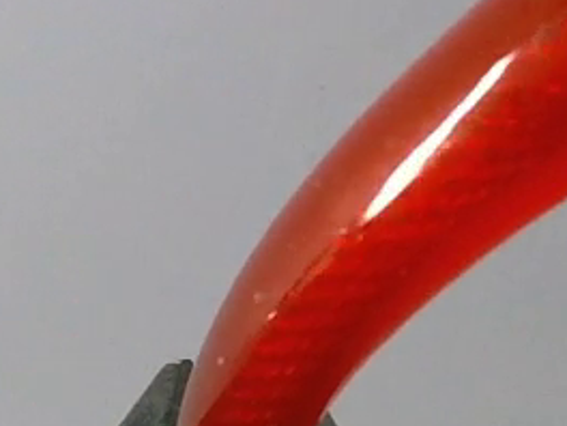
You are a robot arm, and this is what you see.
How much farther the point at column 78, row 267 is than the point at column 490, row 106 from the camera: 407 millimeters.
The picture puts the point at column 263, row 394 at a depth of 86 millimeters.
The point at column 153, row 76 sits 482 millimeters from the camera.
The depth gap between the point at column 359, row 194 and the farther point at column 102, row 115 is 400 millimeters.
